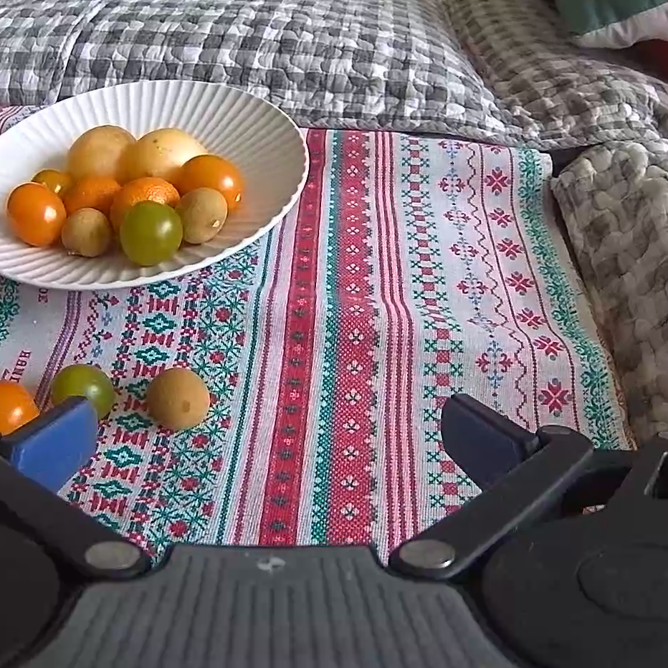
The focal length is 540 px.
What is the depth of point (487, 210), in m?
0.329
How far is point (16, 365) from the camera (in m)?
0.246
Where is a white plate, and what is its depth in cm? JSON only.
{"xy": [239, 126], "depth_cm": 34.7}
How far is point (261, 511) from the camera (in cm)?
19.3
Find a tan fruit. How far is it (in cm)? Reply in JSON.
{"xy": [95, 155], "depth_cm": 29.8}
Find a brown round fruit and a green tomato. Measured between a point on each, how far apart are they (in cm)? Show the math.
Brown round fruit: at (175, 395), depth ≈ 21.4 cm
Green tomato: at (151, 226), depth ≈ 23.9 cm
Offset across the image ≈ 7.3 cm
Depth offset = 23.9 − 21.4 = 2.5 cm
Distance = √(offset across the image² + depth offset²) = √(7.3² + 2.5²) = 7.7 cm
